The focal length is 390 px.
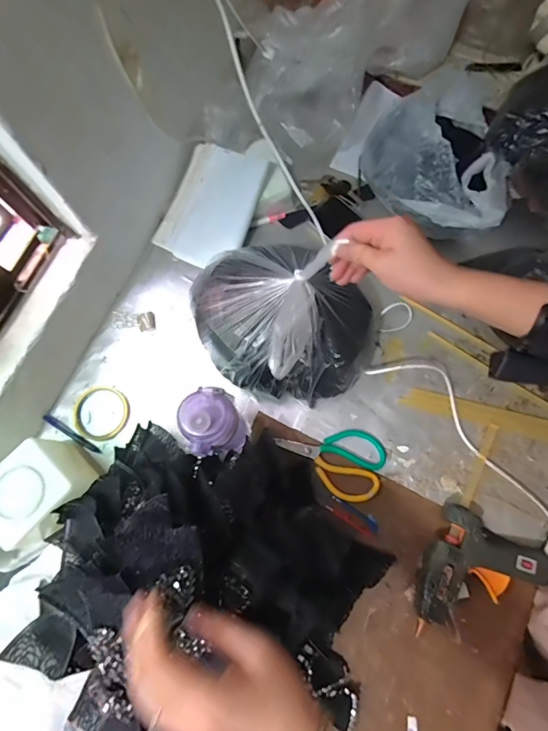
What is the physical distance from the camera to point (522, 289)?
0.360m

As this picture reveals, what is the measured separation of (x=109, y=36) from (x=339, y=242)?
39.0 cm

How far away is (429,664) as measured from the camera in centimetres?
54.0

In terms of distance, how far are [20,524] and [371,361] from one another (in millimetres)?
560

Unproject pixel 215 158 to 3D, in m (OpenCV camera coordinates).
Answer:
(-0.107, -0.379, 0.710)

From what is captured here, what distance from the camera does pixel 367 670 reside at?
0.539 m

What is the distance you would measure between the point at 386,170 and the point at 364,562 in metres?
0.607

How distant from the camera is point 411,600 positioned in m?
0.551

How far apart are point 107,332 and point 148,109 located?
36.2 centimetres

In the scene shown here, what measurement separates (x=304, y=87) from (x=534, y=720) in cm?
100.8

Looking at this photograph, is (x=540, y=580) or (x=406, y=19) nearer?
(x=540, y=580)

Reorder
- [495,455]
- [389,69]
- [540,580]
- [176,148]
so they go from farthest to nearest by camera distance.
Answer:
[389,69] > [176,148] > [495,455] > [540,580]

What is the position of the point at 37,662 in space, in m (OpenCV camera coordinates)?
(-0.282, 0.354, 0.461)

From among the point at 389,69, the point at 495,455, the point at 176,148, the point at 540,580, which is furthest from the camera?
the point at 389,69

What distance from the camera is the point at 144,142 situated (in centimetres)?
61.6

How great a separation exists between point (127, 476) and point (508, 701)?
1.961 feet

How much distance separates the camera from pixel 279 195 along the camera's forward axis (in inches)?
27.94

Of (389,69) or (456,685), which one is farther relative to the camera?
(389,69)

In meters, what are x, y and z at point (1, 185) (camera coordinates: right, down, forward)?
(-0.363, -0.239, 0.515)

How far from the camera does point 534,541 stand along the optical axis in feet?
1.878

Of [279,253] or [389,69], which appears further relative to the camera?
[389,69]

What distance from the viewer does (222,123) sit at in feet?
2.197

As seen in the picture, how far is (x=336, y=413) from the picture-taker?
637mm
